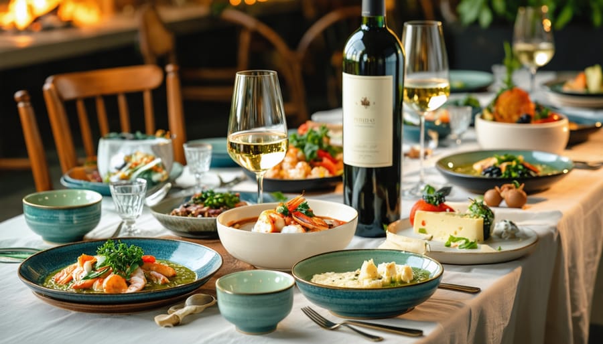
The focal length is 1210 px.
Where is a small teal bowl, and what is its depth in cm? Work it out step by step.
Location: (362, 296)
Edges: (297, 282), (439, 284)
Apparent size = √((439 − 297)² + (284 − 282)²) = 142 px
True size ≈ 16.2 cm
Depth = focal length × true size ÷ apparent size = 1210 × 16.2 ÷ 142 = 138.0 cm
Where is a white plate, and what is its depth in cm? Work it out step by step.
Location: (476, 253)
Edges: (389, 229), (531, 251)
Apparent size = √((531 − 389)² + (251 − 229)²) = 144 px
True size ≈ 18.7 cm
Depth = focal length × true size ÷ apparent size = 1210 × 18.7 ÷ 144 = 157.1 cm
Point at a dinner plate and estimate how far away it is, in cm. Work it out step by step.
Location: (151, 245)
Edges: (18, 274), (221, 264)
Apparent size = √((221 − 18)² + (274 − 264)²) = 203 px
True size ≈ 25.7 cm
Depth = focal length × true size ÷ apparent size = 1210 × 25.7 ÷ 203 = 153.2 cm
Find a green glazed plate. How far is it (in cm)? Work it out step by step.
Location: (490, 182)
Edges: (438, 170), (572, 167)
Apparent size = √((572 − 438)² + (170 − 167)²) = 134 px
True size ≈ 21.5 cm
Depth = focal length × true size ÷ apparent size = 1210 × 21.5 ÷ 134 = 194.1 cm
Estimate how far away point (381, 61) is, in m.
1.60
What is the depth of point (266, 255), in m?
1.50
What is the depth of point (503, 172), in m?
1.93
